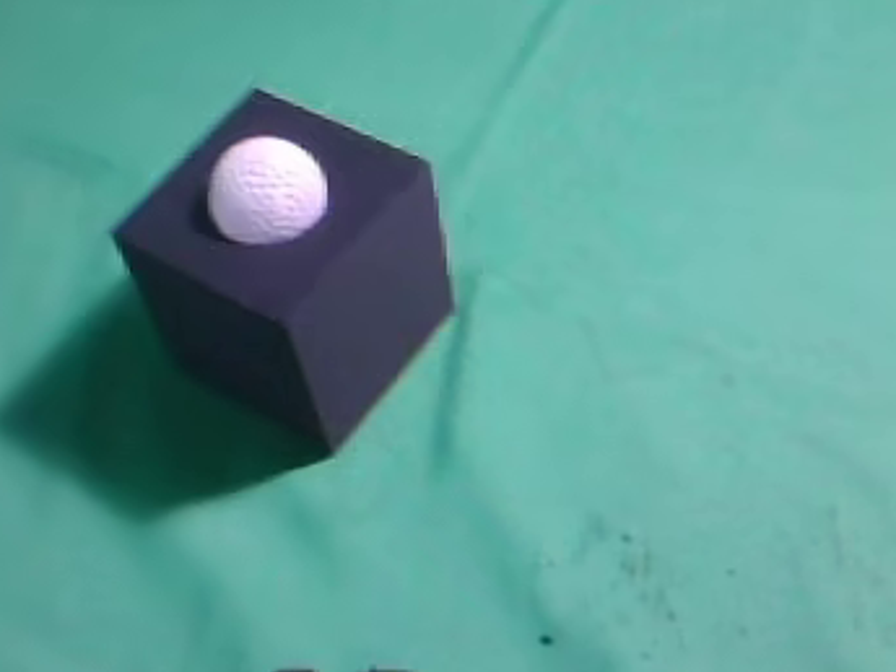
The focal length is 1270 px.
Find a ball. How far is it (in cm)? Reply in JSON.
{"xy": [268, 185], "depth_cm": 42.3}
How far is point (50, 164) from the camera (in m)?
0.592
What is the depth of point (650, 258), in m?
0.494
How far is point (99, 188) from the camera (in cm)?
57.7
